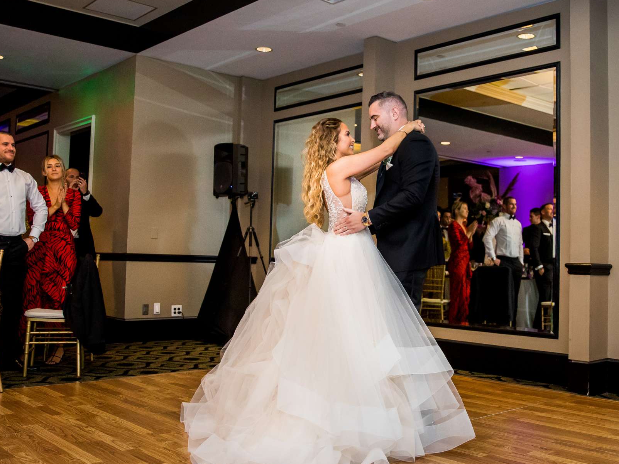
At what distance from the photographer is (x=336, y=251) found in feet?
10.1

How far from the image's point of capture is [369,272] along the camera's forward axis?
3.03 m

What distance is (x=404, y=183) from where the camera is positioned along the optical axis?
317cm

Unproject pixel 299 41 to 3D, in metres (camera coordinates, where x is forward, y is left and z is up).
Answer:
(6.55, 0.10, 1.93)

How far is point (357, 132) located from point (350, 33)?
0.99 m

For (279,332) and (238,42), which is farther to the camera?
(238,42)

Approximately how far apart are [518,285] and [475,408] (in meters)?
1.61

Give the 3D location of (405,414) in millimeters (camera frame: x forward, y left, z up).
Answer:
(2819, -421, -805)

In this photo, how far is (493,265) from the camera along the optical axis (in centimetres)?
561

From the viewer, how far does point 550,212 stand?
5.10 meters

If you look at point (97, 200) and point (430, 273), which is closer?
point (430, 273)

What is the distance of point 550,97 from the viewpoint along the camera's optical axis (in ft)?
16.9

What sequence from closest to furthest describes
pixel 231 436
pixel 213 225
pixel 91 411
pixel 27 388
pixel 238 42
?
pixel 231 436
pixel 91 411
pixel 27 388
pixel 238 42
pixel 213 225

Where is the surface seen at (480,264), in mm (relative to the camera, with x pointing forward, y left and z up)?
(5728, -1534, -287)

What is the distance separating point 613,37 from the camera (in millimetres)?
4827

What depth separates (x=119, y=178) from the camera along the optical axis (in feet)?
24.0

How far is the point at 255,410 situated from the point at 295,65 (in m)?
5.29

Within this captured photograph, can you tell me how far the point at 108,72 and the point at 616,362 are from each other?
6228mm

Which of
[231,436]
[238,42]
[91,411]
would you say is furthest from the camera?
[238,42]

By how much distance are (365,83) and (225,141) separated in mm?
2373

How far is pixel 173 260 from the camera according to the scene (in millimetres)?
7473

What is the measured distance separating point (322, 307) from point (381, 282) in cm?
32

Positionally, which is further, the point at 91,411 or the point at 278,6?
the point at 278,6
